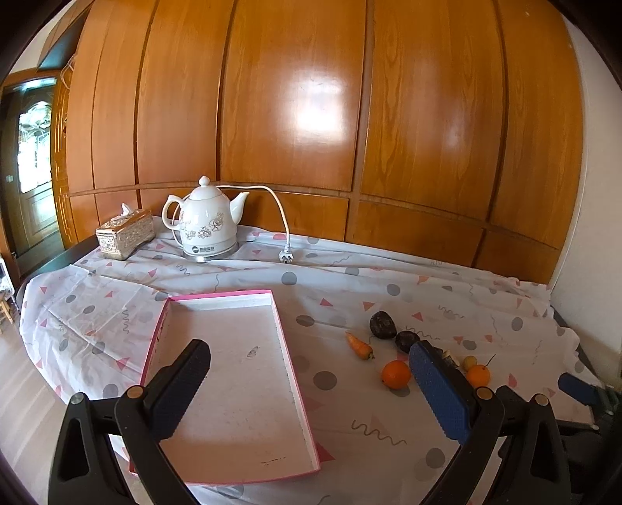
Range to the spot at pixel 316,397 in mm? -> 263
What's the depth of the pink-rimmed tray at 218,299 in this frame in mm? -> 384
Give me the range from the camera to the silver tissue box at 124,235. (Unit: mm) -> 516
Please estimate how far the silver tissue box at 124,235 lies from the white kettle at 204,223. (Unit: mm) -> 274
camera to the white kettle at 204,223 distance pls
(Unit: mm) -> 504
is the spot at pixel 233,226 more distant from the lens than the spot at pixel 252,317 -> yes
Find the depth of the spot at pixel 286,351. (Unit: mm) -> 285
